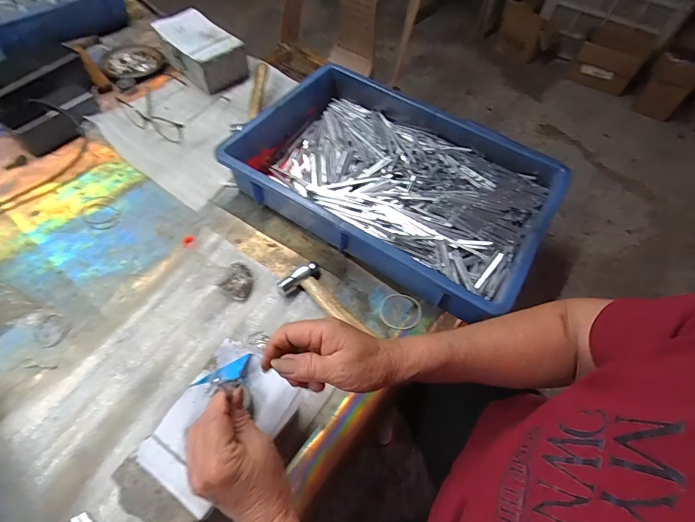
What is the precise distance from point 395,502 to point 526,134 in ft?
4.092

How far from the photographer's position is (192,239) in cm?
51.9

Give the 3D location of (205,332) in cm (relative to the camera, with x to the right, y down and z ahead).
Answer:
(-16.8, 8.4, 44.5)

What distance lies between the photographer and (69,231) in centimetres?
50.8

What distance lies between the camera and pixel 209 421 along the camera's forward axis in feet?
0.964

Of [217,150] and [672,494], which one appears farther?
[217,150]

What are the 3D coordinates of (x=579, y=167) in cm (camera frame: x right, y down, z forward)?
(80.5, -32.5, 130.5)

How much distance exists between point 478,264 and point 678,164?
1243mm

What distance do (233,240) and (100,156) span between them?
10.86 inches

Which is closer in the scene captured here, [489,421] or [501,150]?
[489,421]

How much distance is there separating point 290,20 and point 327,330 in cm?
96.1

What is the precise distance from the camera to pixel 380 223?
0.513m

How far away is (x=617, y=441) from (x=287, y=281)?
1.163ft

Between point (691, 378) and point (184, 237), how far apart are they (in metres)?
0.529

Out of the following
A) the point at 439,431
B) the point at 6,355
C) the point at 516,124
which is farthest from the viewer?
the point at 516,124

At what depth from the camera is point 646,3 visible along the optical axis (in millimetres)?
1212

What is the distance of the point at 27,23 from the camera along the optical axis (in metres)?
0.652

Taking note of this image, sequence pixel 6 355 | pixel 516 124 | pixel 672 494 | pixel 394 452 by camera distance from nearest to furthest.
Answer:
pixel 672 494
pixel 6 355
pixel 394 452
pixel 516 124

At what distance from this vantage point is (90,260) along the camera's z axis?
48.7cm

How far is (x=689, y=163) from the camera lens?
1.244 m

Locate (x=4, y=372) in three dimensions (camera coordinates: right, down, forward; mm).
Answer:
(-372, 121, 408)

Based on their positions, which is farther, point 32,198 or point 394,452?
point 394,452

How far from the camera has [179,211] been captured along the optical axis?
0.544m
